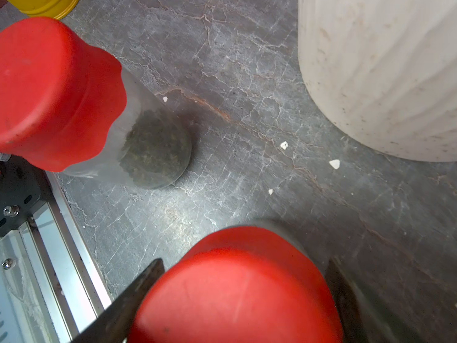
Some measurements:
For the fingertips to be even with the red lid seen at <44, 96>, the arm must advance 2.4 centimeters.
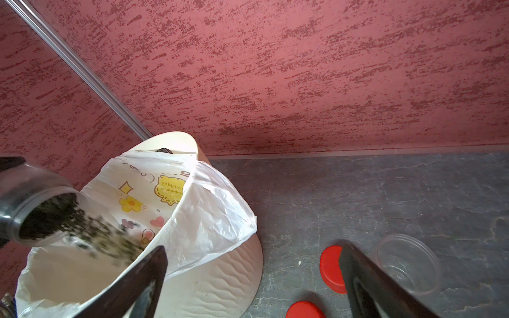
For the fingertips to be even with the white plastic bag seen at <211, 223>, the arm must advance 8.6 centimeters.
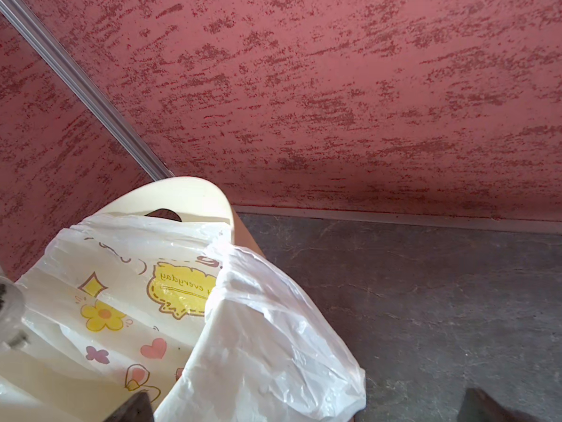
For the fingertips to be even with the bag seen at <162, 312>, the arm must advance 20.5 centimeters.
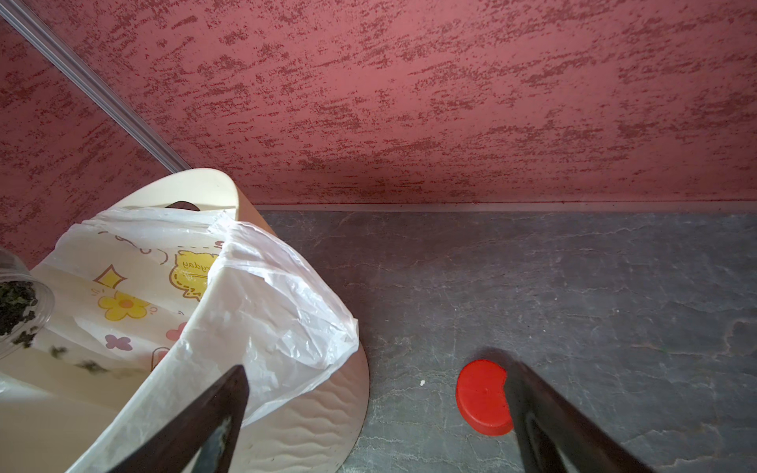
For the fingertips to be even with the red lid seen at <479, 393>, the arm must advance 13.0 centimeters.
